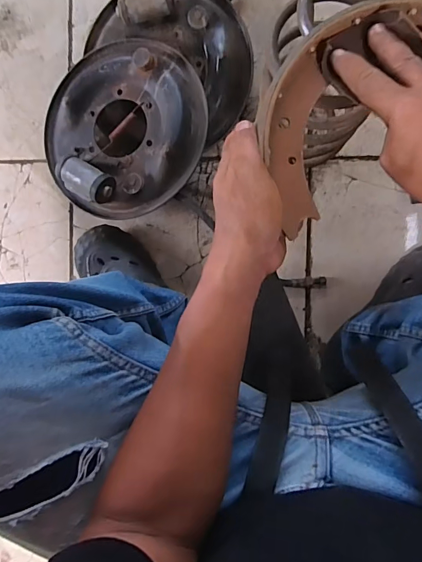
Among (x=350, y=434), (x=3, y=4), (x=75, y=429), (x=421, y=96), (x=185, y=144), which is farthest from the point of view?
(x=3, y=4)

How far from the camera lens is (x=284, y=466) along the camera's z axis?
37.3cm

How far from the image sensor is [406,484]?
345mm

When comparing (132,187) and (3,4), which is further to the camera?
(3,4)

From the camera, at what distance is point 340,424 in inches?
15.30

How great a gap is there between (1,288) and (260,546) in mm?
288

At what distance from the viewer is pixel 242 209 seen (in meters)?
0.287

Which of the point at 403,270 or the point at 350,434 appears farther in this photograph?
the point at 403,270

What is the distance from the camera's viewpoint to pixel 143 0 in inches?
21.97

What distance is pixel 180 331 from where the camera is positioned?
310mm

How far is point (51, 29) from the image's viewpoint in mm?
666

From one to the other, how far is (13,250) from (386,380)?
634 mm

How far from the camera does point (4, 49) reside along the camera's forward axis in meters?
0.677

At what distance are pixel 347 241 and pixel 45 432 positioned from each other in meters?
0.534

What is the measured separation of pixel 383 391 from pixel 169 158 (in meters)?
0.400

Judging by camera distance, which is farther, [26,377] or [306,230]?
[306,230]

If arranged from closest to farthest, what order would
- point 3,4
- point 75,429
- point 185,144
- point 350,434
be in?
point 75,429 → point 350,434 → point 185,144 → point 3,4

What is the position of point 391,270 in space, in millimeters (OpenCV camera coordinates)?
(280, -18, 649)

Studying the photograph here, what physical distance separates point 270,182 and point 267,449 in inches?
9.07

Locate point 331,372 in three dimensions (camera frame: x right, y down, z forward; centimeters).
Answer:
(18.8, 14.2, 65.9)

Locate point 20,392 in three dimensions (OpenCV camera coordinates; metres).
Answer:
(-0.125, 0.072, 0.267)

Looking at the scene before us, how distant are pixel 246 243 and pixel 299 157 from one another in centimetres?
9.0

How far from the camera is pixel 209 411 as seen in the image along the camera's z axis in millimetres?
305
